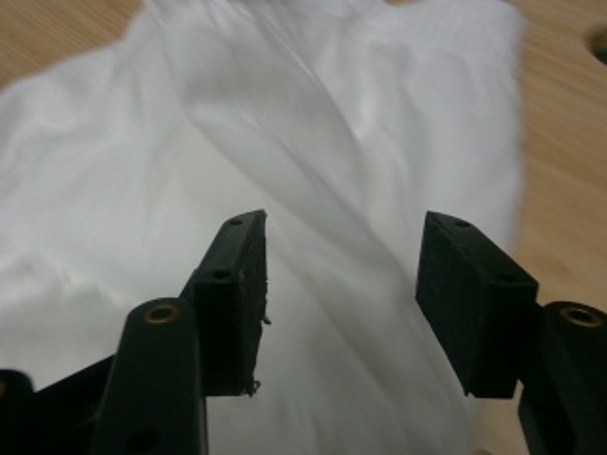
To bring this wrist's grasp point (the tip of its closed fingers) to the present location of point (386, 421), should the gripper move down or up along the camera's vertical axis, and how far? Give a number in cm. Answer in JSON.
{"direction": "down", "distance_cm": 5.6}

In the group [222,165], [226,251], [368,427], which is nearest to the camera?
[226,251]

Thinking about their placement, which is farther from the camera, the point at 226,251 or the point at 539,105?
the point at 539,105

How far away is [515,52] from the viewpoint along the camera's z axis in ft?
0.765

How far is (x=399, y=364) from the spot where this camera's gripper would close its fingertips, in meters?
0.054

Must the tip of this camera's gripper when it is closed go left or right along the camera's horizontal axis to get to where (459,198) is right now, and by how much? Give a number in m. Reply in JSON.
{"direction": "right", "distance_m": 0.059}

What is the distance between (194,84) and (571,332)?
19.7cm

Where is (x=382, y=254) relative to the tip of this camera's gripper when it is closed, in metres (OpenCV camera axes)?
(0.022, 0.004, 0.049)

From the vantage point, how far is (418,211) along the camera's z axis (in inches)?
6.87

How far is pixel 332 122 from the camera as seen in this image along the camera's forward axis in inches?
8.02

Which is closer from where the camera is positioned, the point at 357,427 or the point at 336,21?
the point at 357,427

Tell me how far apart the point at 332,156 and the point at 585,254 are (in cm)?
11.2

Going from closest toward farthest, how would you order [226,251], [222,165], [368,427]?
[226,251] < [368,427] < [222,165]

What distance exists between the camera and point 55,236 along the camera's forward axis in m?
0.172

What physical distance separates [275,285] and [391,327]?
0.045 meters

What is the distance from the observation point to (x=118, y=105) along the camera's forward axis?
0.205 m

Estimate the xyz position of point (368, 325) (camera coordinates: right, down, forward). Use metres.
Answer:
(0.023, 0.035, 0.147)

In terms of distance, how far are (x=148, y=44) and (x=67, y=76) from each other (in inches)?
1.85

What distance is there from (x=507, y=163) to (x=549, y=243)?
4.2 cm

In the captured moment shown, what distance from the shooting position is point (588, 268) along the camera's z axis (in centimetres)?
16.1

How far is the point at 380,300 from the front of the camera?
0.151m

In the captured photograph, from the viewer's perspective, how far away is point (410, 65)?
0.227 metres

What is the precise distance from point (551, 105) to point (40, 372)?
0.254m

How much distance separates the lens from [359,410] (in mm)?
133

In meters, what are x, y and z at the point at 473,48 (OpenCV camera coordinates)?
(0.097, -0.103, 0.234)

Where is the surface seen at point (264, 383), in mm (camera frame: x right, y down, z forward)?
(-13, 53, 140)
